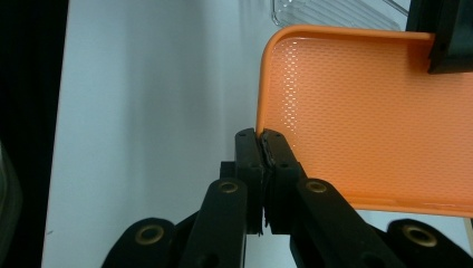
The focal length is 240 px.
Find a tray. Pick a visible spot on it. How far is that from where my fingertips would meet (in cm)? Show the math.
Where the fingertips would meet: pixel (255, 147), depth ≈ 11.2 cm
Tray: pixel (372, 117), depth ≈ 9.1 cm
Ahead = object depth - fingertip depth = 9.1 - 11.2 = -2.1 cm
Right of the fingertips ≈ 4.2 cm
Down from the fingertips ≈ -1.2 cm
Straight-line distance = sqrt(ahead^2 + right^2 + down^2) = sqrt((-2.1)^2 + 4.2^2 + (-1.2)^2) = 4.8 cm
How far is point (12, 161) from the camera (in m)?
0.129
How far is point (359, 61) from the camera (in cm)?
10.5
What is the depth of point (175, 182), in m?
0.156
